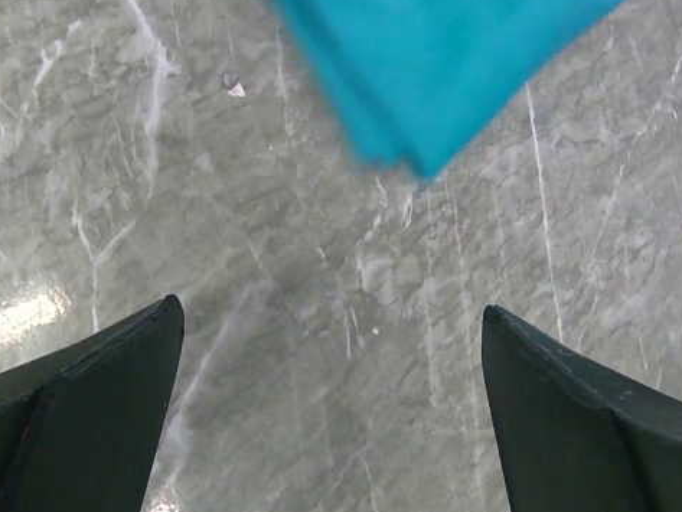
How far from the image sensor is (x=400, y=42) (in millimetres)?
355

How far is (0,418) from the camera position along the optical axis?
0.076 meters

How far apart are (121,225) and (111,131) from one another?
4.9 cm

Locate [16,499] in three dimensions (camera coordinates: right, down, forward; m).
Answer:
(-0.045, 0.034, 0.079)

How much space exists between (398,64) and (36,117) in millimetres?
207

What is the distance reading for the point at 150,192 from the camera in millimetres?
293

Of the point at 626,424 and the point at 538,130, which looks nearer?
the point at 626,424

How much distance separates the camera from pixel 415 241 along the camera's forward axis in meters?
0.349

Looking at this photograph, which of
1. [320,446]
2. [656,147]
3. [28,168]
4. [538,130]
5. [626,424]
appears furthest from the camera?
[656,147]

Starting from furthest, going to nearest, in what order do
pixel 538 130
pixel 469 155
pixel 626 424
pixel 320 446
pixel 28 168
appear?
pixel 538 130 > pixel 469 155 > pixel 320 446 > pixel 28 168 > pixel 626 424

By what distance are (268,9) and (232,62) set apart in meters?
0.042

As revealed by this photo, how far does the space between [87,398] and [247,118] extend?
9.53 inches

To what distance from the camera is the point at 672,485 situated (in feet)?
0.195

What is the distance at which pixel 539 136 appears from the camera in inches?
15.71

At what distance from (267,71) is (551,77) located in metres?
0.217

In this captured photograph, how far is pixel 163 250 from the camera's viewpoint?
0.960ft

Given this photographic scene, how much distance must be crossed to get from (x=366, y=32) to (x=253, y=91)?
3.30 inches

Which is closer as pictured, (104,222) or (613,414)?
(613,414)

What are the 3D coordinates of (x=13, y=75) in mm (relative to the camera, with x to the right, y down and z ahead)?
(-160, -88, 276)

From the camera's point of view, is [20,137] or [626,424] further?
[20,137]

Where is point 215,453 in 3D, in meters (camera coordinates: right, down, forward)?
(-0.064, 0.101, 0.290)

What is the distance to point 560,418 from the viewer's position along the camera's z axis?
93 mm

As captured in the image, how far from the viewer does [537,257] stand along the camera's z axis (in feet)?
1.261
